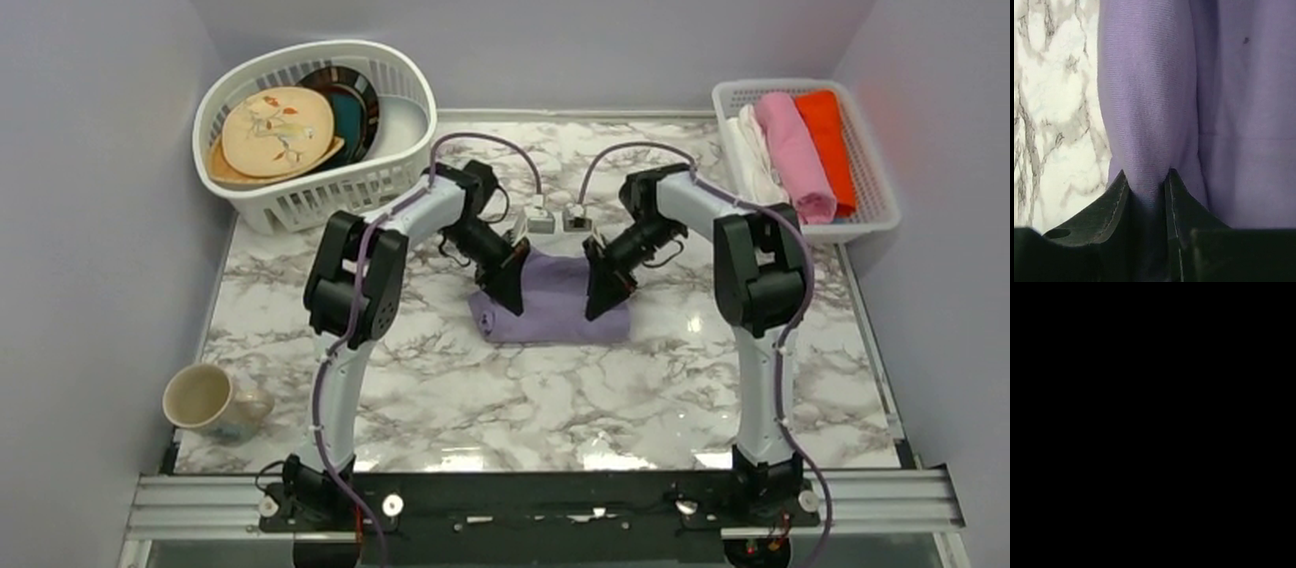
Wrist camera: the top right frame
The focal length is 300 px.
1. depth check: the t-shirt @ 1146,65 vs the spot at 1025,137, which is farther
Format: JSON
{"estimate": "spot at 1025,137"}
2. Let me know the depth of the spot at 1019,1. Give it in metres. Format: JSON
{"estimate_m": 0.278}
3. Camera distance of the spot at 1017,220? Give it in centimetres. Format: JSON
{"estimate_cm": 29.4}
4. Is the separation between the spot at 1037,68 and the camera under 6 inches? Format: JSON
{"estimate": false}
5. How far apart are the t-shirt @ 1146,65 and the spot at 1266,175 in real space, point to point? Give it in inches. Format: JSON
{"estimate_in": 2.9}
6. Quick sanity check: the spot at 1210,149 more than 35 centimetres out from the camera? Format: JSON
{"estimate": false}
